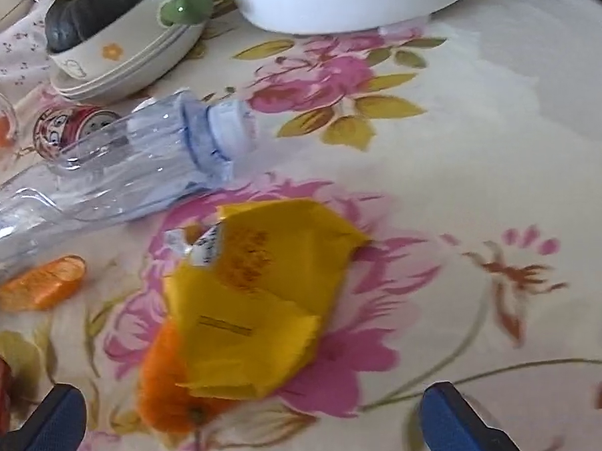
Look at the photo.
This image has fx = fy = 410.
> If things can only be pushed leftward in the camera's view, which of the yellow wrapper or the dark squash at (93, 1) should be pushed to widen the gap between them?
The dark squash
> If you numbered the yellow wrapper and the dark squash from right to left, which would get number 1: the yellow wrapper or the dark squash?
The yellow wrapper
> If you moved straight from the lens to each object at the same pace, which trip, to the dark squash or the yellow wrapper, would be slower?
The dark squash
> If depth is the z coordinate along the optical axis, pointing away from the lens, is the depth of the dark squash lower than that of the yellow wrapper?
No
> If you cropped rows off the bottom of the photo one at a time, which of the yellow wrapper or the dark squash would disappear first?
The yellow wrapper
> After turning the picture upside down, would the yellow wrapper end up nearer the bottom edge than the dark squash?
No
